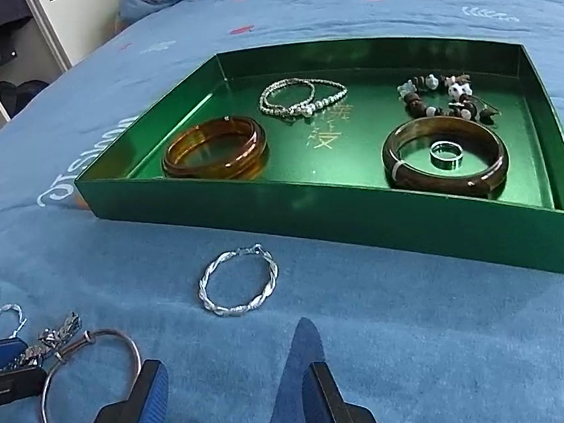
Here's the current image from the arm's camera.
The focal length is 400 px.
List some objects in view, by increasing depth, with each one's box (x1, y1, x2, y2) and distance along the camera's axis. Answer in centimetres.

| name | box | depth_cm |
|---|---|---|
| dark brown bangle | [383, 116, 509, 197] | 20.4 |
| silver ring | [430, 140, 463, 171] | 20.8 |
| amber bangle | [162, 116, 267, 179] | 25.0 |
| silver twisted bracelet | [259, 78, 348, 118] | 28.1 |

